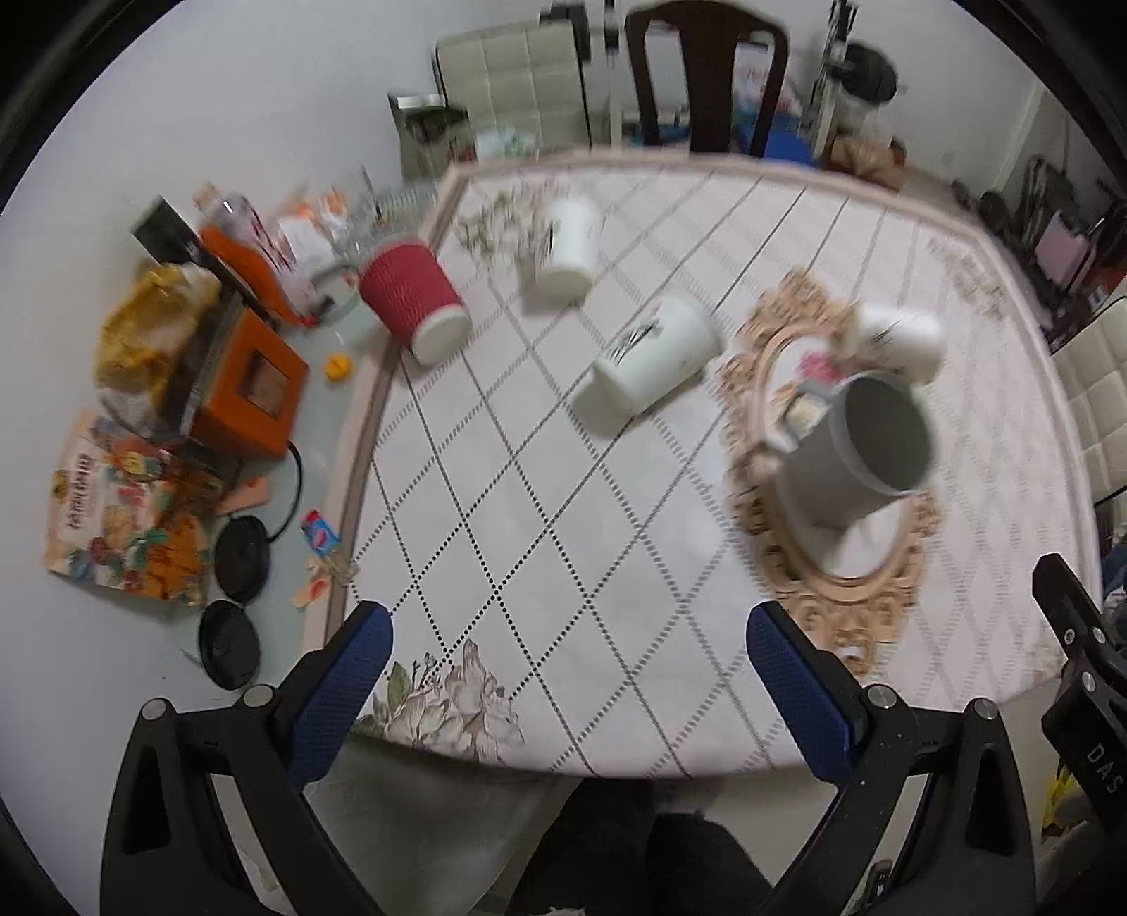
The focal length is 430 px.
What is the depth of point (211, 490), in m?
0.35
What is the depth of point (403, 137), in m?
0.72
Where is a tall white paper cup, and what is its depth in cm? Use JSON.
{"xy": [906, 342], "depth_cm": 27.5}
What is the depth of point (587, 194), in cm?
44.2
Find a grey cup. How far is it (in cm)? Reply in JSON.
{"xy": [886, 428], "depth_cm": 23.6}
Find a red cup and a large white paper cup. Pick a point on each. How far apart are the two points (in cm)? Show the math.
Red cup: pixel (405, 284), depth ≈ 33.0 cm
Large white paper cup: pixel (651, 357), depth ≈ 29.3 cm
Gap across the image ≈ 21.6 cm
Depth gap = 33.0 - 29.3 = 3.7 cm
Total distance = √(gap across the image² + depth gap²) = √(21.6² + 3.7²) = 21.9 cm
